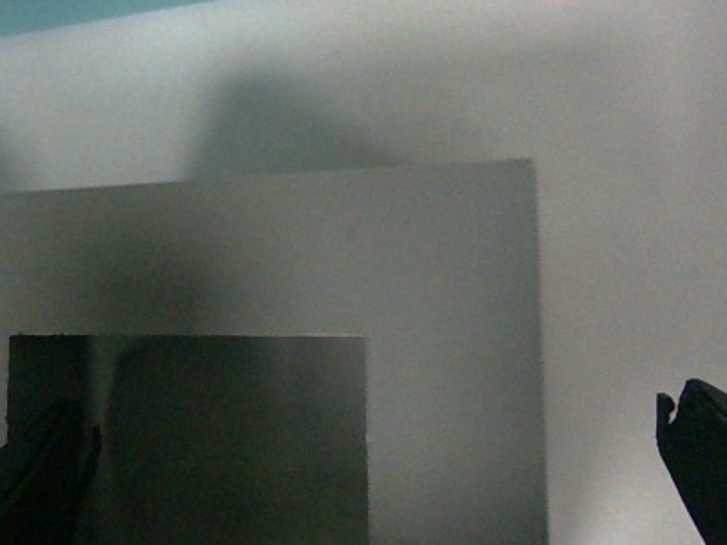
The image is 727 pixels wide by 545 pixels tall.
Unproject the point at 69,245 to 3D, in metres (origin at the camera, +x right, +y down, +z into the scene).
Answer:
(-0.041, -0.004, 0.097)

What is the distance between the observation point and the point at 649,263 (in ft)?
0.539

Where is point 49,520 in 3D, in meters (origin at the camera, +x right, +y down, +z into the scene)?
(-0.038, 0.031, 0.086)

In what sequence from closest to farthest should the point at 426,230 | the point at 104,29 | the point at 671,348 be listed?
the point at 426,230 → the point at 671,348 → the point at 104,29

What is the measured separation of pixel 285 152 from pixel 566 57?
0.229 feet

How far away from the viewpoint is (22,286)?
9.8 centimetres

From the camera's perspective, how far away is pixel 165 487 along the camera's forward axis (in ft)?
0.354

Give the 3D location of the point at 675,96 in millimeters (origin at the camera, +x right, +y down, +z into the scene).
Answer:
(68, -39, 165)

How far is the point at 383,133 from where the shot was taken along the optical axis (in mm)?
177

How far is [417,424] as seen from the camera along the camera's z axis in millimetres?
89

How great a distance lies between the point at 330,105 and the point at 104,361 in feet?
0.319

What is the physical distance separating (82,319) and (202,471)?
31mm

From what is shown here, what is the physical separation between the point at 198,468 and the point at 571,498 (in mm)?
92

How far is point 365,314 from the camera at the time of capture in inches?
3.56

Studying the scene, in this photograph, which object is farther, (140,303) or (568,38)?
(568,38)

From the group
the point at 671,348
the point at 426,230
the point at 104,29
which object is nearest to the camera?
the point at 426,230

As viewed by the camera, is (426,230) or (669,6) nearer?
(426,230)

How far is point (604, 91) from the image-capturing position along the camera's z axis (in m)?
0.168

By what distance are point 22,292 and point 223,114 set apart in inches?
3.84

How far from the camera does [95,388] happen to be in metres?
0.104

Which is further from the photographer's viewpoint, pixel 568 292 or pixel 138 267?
pixel 568 292

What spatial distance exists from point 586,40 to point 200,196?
11.2cm

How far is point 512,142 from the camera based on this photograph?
0.171 m
